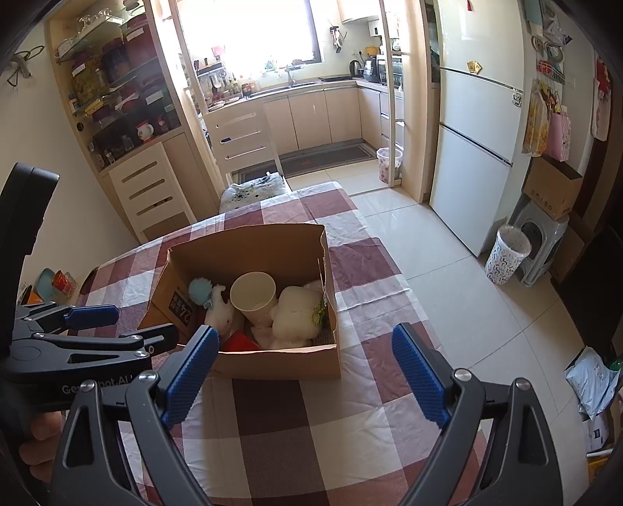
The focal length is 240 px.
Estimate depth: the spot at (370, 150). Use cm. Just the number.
229.6

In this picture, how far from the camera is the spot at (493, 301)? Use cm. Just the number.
100.8

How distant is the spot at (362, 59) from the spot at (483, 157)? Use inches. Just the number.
90.3

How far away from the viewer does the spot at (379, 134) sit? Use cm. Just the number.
202.8

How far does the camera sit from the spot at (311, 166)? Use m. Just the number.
2.257

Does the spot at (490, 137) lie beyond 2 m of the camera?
No.

